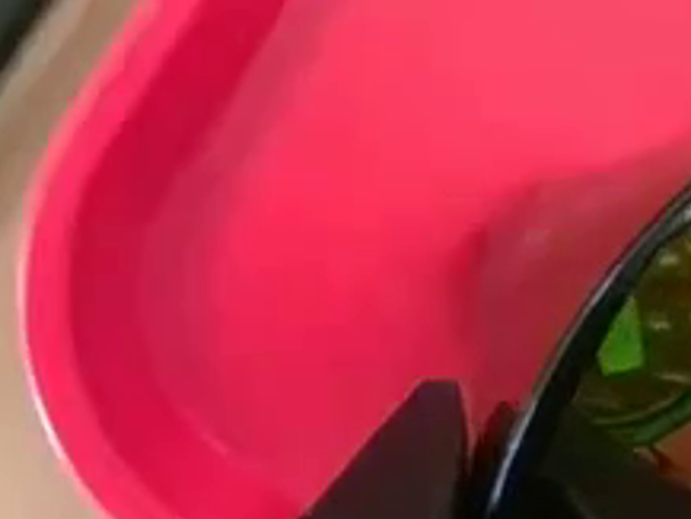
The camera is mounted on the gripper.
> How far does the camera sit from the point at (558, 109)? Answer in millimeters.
About 234 millimeters.
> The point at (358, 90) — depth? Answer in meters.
About 0.233 meters.
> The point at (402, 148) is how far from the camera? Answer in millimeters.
About 233 millimeters.
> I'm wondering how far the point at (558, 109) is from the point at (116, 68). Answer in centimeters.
About 9.8 centimeters.
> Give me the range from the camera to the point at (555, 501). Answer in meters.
About 0.079 meters.
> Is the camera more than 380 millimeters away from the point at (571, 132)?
No.
